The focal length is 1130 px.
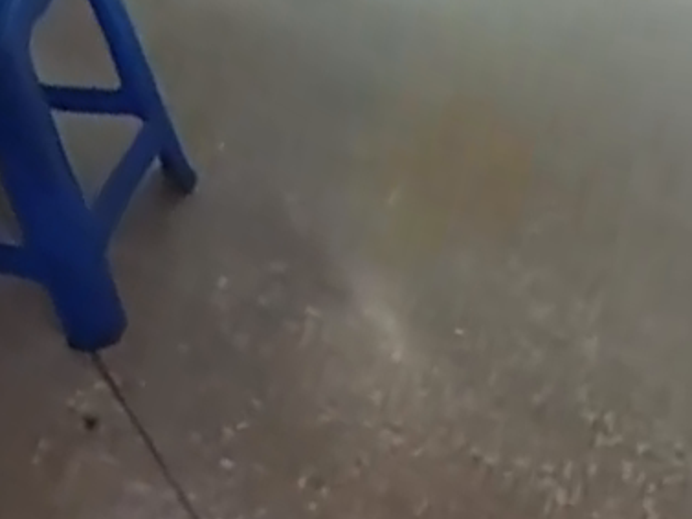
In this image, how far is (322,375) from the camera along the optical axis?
1.343 metres

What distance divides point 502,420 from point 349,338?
25.0cm

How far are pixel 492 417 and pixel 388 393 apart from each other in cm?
12.6

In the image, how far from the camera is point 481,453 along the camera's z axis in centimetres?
128.1

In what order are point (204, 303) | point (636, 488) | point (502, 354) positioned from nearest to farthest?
point (636, 488) < point (502, 354) < point (204, 303)

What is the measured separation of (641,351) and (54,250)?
729 millimetres

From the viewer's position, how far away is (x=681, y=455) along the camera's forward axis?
123.4cm

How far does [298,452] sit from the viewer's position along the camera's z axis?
4.302 ft

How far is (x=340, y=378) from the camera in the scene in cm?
133.9

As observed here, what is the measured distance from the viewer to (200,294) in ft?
5.129

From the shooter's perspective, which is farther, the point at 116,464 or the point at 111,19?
the point at 111,19

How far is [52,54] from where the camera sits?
1.613m

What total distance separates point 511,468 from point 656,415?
0.184 metres

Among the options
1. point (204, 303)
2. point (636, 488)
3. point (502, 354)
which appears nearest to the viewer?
point (636, 488)

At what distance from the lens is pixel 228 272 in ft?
4.909

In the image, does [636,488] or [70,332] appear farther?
[70,332]

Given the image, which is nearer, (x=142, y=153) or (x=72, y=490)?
(x=72, y=490)

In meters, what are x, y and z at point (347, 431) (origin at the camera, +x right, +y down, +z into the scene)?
(0.003, 0.198, 1.299)

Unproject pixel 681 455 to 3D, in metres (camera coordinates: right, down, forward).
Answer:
(0.373, 0.219, 1.234)

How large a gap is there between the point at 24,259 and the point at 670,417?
0.810 metres

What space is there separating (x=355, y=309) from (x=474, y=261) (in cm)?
21.5

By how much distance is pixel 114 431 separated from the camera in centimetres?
134.7

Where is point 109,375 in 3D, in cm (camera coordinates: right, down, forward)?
(-29.5, 14.5, 144.5)
